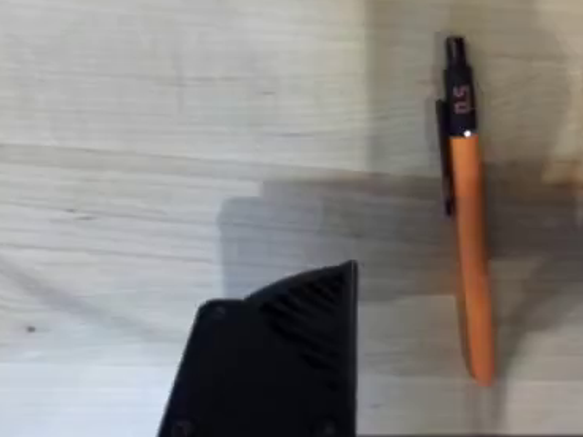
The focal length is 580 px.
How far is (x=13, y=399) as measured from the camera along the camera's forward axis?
25.3 cm

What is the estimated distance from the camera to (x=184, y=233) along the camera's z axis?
22.5cm

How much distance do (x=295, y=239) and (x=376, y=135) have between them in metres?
0.051

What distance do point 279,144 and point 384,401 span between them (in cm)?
12.4

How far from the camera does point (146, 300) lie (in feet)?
0.771

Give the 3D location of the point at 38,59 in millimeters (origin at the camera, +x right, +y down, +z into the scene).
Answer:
(-83, -53, 204)

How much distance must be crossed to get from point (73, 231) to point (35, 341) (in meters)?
0.051

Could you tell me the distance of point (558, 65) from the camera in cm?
19.9

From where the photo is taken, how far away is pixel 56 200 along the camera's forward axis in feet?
0.725

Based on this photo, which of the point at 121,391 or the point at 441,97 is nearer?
the point at 441,97

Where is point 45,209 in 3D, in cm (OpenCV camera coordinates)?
(-8.9, -0.3, 22.2)

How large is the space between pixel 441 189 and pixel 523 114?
40mm

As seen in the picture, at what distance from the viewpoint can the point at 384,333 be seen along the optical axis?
9.42 inches

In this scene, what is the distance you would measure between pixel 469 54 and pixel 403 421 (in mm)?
161

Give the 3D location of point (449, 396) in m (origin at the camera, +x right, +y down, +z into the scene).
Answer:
(0.071, 0.080, 0.251)

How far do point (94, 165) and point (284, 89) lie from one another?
0.240ft

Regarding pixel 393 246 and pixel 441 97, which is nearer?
pixel 441 97

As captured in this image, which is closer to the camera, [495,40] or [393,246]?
[495,40]

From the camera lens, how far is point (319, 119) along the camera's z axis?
0.682 feet

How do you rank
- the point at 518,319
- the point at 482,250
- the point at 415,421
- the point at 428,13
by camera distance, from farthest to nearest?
the point at 415,421 → the point at 518,319 → the point at 482,250 → the point at 428,13

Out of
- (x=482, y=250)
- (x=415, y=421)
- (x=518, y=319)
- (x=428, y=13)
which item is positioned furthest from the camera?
(x=415, y=421)

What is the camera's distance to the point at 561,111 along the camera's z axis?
0.205 metres

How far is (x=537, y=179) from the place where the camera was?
0.214 meters
